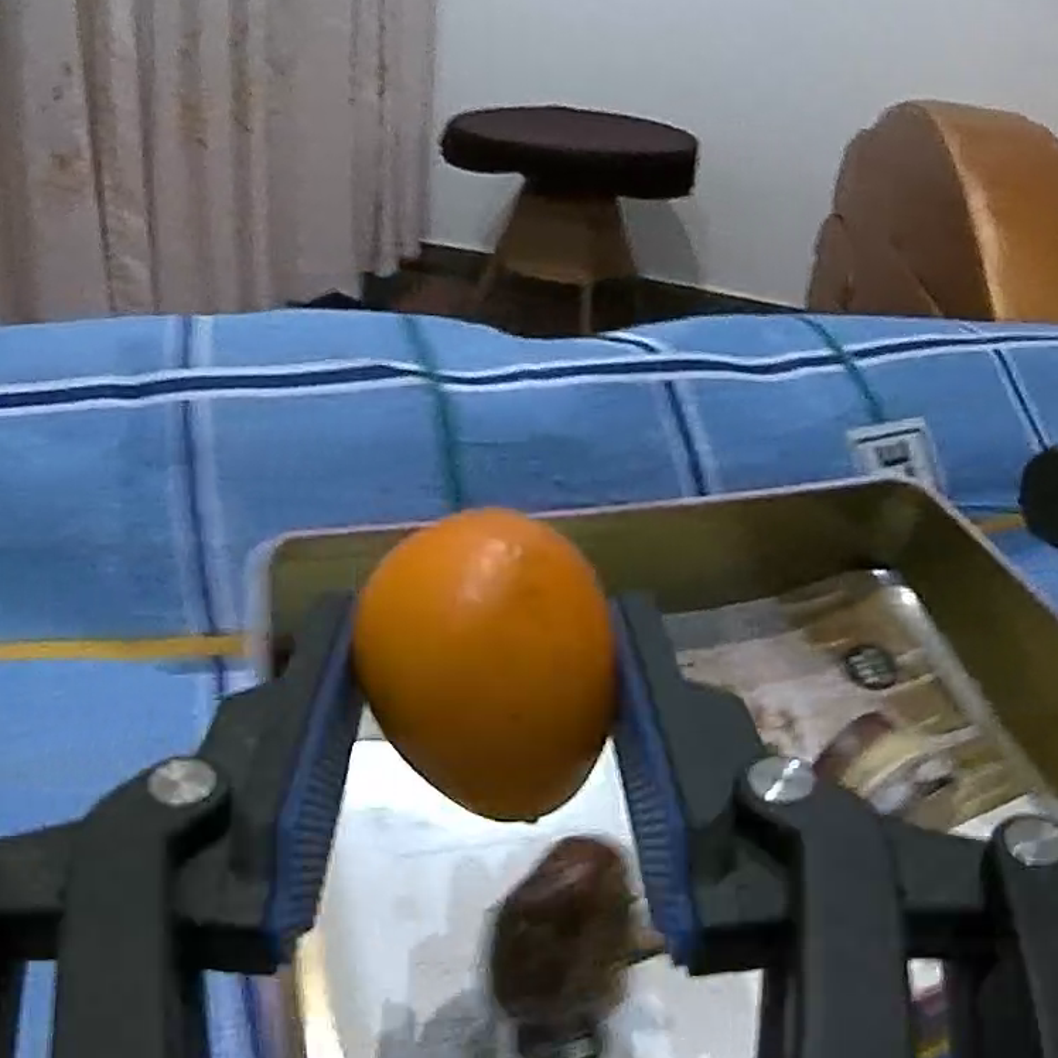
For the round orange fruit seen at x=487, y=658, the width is 3 centimeters.
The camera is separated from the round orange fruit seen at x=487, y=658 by 10 centimeters.
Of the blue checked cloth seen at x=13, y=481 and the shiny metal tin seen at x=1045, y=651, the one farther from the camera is the blue checked cloth.
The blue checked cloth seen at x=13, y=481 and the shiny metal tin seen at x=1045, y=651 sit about 30 centimeters from each other.
